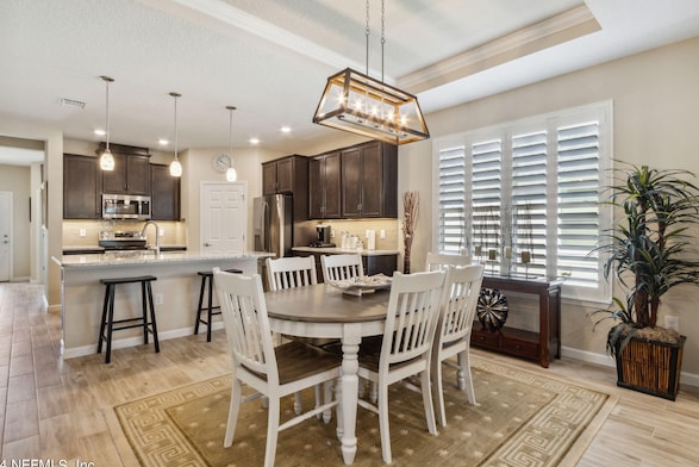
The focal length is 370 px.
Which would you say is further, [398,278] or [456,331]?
[456,331]

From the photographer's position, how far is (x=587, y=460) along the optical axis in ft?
6.49

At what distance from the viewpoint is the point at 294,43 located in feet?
10.6

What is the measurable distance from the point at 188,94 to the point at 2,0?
5.86ft

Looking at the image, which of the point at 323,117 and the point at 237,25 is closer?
the point at 323,117

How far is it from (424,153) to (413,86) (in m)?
0.96

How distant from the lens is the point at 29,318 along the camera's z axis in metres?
4.90

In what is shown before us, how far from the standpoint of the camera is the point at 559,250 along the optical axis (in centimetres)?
360

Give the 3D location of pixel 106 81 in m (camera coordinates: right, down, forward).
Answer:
(-2.49, -1.55, 3.73)

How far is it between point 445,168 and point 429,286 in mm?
2810

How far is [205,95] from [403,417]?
12.7 feet

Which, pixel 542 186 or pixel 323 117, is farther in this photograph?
pixel 542 186

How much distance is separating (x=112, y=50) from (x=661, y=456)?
15.5ft

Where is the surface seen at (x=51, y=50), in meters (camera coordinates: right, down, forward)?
(-2.51, -1.54, 3.07)

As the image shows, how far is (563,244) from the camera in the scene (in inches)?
141

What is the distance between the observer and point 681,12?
8.61 feet

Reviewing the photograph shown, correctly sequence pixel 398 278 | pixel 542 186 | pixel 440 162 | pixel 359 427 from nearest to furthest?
pixel 398 278 < pixel 359 427 < pixel 542 186 < pixel 440 162

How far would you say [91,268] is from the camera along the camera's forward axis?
3540 mm

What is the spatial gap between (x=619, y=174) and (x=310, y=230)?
433 cm

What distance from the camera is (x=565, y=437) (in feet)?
7.16

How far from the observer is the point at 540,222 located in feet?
12.2

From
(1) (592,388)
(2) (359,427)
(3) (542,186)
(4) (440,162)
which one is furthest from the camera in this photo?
(4) (440,162)

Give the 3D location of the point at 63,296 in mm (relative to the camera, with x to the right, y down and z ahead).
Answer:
(-2739, 599, 3477)
